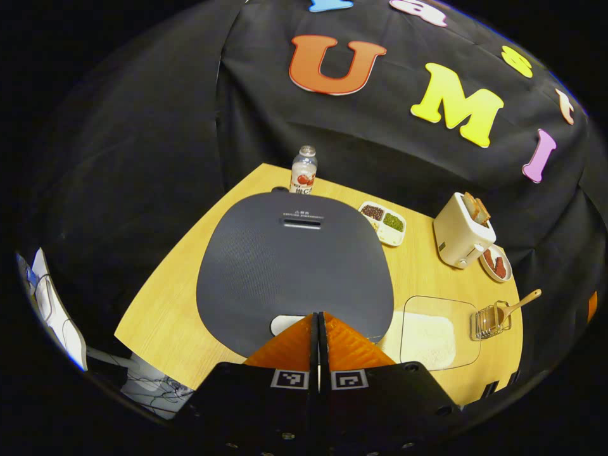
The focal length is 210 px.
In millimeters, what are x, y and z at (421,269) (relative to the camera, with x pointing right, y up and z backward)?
(301, -123, -449)

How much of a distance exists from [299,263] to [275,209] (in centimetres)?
8.0

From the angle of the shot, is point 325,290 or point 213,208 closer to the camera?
point 325,290

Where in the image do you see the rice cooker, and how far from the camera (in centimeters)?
(294, 259), 19.2 centimeters

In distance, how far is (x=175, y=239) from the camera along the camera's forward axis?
75.3cm

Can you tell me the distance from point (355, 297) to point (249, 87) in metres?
0.794

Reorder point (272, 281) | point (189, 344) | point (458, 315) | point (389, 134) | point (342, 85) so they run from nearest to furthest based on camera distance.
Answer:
point (272, 281) < point (189, 344) < point (458, 315) < point (342, 85) < point (389, 134)

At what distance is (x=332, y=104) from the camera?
561mm

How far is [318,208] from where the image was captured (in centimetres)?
24.4

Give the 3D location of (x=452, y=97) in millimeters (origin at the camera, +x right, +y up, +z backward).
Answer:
(487, 518, -404)

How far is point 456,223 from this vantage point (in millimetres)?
438

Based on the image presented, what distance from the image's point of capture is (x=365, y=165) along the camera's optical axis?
68.4 cm

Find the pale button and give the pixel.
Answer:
[285,324]

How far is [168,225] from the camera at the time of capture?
685 mm

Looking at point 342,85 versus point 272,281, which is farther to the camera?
point 342,85

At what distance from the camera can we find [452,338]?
29.3 centimetres

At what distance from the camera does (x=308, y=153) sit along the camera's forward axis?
0.457 m

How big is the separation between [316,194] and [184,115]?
0.572 metres

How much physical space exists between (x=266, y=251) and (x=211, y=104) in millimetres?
731
